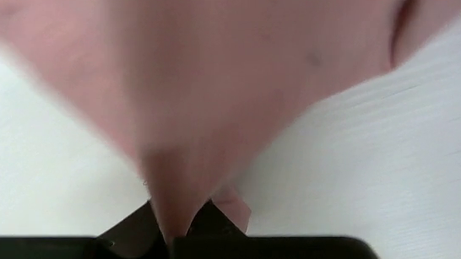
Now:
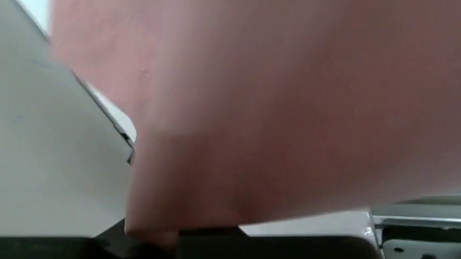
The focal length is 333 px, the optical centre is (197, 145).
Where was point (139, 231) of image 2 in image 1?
on the gripper
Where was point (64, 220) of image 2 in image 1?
out of view
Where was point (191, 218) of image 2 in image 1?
on the gripper
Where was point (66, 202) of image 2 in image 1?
out of view
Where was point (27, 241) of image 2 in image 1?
on the gripper
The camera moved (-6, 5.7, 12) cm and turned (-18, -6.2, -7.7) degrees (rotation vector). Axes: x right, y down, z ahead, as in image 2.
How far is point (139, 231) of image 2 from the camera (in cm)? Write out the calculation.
Match in image 1: it moves with the camera, so can't triangulate
Depth ≈ 8.4 cm
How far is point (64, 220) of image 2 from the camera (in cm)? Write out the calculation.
Match in image 1: out of view, so can't triangulate
Depth ≈ 27.3 cm
